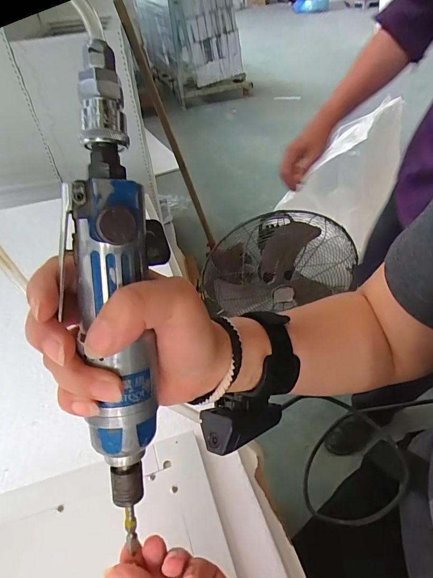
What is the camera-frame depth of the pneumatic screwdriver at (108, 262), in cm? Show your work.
Opposite edges: (91, 40), (133, 550)
Real span parallel to the image plane ≈ 26.8 cm
Span in the image = √((133 - 91)² + (550 - 40)²) = 512 px
Focal length ≈ 360 px
Depth = focal length × real span / span in the image = 360 × 26.8 / 512 = 18.8 cm
